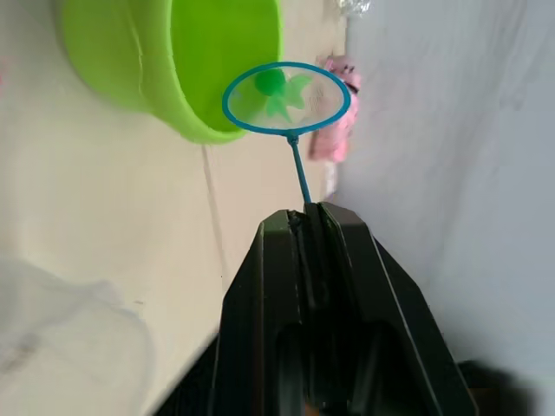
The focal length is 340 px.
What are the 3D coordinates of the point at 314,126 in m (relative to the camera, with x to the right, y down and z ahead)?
(0.021, -0.044, 0.186)

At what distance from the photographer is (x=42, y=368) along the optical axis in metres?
0.223

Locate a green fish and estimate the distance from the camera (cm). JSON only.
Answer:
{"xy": [279, 93], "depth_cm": 20.2}

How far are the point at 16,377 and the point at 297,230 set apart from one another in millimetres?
233

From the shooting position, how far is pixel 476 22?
548 mm

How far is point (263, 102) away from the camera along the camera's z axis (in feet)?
0.647

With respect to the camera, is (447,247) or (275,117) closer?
(275,117)

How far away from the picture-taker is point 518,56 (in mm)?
545

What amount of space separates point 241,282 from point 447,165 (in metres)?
0.716

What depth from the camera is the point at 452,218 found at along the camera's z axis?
736mm

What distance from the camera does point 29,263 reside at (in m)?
0.201

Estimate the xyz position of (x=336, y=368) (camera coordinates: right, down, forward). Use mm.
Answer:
(11, 31, 64)

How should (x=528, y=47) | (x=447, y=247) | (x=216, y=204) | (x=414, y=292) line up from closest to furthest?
(x=414, y=292)
(x=216, y=204)
(x=528, y=47)
(x=447, y=247)

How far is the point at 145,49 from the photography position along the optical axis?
0.153 m

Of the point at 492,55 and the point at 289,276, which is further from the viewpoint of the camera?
the point at 492,55

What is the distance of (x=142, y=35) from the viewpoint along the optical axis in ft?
0.487

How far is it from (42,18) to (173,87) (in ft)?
0.260
